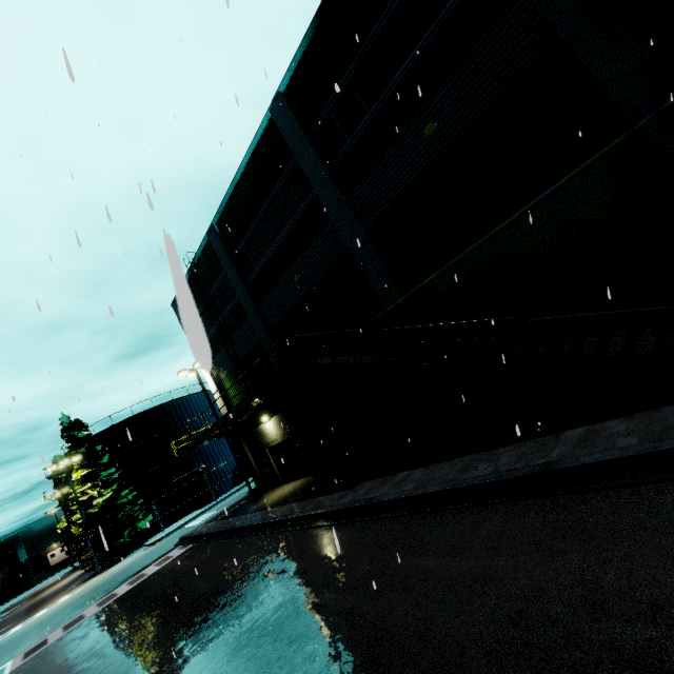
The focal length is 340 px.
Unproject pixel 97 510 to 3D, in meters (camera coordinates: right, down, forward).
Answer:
(-21.16, 15.30, 29.77)

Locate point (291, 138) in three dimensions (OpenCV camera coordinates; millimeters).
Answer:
(-1880, -8146, 13828)

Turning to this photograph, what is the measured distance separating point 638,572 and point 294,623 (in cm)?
553

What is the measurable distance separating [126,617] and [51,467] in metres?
24.1

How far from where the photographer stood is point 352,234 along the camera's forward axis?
1291cm

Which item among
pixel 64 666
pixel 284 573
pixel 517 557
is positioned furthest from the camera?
pixel 64 666

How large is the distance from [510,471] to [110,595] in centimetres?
2196

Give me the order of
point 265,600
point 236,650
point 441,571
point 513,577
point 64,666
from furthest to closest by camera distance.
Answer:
point 64,666
point 265,600
point 236,650
point 441,571
point 513,577

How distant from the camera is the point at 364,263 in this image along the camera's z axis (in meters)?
12.8

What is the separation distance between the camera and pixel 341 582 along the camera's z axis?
265 inches

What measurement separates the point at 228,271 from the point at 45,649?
18538mm

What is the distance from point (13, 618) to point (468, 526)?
155 ft

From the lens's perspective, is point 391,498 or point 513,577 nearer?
point 513,577

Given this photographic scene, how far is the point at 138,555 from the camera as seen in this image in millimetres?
27406

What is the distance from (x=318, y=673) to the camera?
186 inches

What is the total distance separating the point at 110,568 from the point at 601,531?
36.9 m

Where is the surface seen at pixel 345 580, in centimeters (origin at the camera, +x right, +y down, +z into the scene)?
(18, 485, 671)

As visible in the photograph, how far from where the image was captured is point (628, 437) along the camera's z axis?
576 cm

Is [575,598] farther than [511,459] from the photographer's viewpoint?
No

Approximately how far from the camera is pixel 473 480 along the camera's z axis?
7.27 meters

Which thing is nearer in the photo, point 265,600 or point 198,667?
point 198,667

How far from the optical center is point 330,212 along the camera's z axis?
13.4 metres

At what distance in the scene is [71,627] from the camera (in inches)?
613
